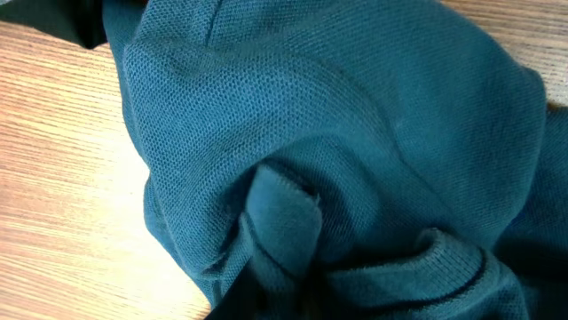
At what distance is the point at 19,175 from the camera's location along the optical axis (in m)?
0.187

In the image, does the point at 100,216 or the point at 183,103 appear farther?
the point at 100,216

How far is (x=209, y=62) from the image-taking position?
0.077m

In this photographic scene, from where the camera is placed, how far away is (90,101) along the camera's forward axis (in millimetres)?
155

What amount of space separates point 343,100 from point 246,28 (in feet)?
0.116

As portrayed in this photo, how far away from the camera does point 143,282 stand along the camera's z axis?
0.220 m

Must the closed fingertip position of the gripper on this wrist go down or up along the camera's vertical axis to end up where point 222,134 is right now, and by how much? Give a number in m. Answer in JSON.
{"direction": "up", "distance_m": 0.041}

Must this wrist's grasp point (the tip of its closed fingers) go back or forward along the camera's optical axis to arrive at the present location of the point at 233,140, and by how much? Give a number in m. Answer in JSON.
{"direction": "back", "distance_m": 0.018}

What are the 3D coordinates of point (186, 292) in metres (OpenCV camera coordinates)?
(-0.074, 0.100, 0.218)

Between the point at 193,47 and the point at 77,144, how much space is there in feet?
0.437

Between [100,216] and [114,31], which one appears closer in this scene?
[114,31]

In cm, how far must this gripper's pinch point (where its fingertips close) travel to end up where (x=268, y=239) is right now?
1.6

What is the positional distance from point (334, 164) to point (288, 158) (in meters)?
0.015

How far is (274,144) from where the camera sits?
0.258ft

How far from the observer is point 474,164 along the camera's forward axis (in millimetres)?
117

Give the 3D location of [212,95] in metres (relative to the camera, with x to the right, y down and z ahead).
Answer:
(-0.018, -0.017, 0.073)

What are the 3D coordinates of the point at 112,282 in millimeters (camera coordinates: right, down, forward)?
(-136, 95, 225)

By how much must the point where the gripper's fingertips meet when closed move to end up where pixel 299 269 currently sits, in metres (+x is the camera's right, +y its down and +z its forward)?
(0.005, -0.002, -0.012)

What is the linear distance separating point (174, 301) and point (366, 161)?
20.5 cm

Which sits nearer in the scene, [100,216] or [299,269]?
[299,269]

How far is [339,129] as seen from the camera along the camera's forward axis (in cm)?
8.4

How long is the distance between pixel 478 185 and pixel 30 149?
0.801ft

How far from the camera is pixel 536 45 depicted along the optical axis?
0.379 ft

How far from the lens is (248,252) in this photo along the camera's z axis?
0.282ft

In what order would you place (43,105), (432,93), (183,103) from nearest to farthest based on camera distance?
(183,103) → (432,93) → (43,105)

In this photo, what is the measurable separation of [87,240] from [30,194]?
0.156ft

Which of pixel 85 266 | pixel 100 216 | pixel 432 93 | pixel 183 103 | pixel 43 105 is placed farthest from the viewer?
pixel 85 266
